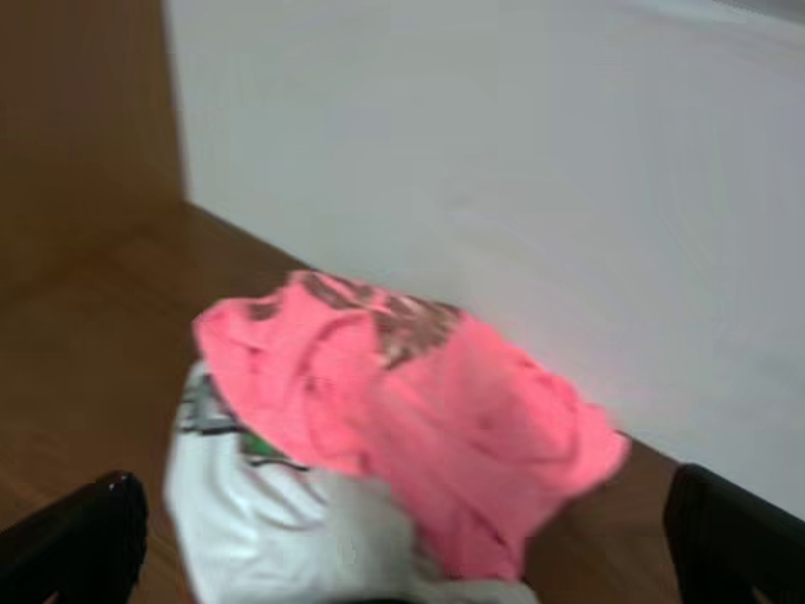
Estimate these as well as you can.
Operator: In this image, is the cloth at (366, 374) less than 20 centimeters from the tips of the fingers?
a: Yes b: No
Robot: b
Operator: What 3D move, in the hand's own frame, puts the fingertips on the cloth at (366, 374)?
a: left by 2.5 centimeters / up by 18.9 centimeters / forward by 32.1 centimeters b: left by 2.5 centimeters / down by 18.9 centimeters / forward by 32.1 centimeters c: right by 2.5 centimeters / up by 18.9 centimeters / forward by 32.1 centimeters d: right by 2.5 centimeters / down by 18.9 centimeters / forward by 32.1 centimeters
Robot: b
